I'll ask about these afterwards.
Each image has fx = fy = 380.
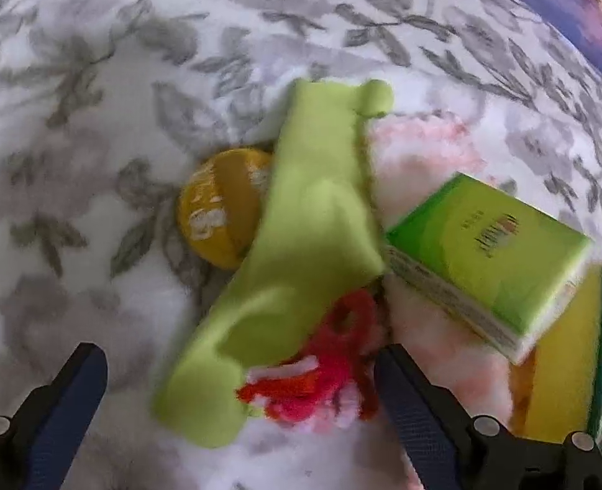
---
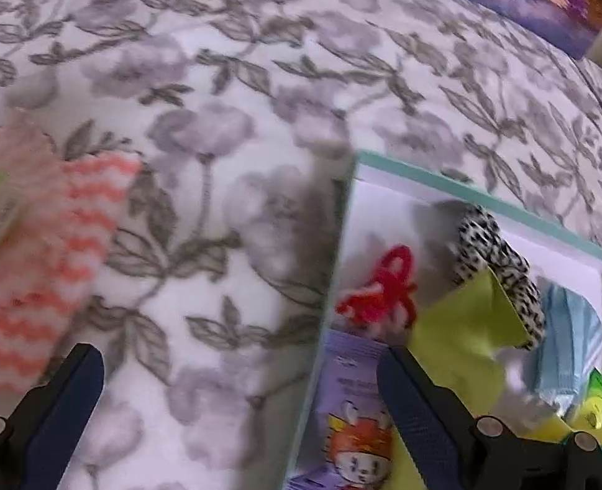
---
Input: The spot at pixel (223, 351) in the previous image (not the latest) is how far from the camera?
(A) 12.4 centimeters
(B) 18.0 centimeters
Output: A
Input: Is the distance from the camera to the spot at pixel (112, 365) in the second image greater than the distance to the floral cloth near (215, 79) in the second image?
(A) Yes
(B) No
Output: B
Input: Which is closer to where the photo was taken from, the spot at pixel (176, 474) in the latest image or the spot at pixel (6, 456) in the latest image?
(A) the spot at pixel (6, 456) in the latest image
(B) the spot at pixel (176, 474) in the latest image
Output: A
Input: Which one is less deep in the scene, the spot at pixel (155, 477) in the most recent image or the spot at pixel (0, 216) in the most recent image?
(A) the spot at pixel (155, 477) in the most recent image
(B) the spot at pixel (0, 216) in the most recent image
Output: B
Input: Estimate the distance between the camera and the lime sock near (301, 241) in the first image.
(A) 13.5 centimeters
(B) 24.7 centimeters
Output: A
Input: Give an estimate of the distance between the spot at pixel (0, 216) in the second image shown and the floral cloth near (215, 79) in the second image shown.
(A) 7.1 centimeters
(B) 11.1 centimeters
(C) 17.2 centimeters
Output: C
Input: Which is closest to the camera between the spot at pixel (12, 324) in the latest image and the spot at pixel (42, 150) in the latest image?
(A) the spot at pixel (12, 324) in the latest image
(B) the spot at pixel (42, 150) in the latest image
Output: A
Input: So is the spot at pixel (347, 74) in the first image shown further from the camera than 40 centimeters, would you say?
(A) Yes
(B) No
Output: B
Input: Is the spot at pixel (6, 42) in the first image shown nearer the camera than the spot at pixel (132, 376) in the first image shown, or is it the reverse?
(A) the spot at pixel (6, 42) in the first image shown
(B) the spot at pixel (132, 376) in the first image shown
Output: B
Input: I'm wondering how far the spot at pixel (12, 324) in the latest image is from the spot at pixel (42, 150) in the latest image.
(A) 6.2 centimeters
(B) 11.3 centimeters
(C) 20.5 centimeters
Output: B
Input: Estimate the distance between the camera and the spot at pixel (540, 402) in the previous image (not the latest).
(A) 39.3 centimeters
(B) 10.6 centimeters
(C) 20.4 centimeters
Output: B
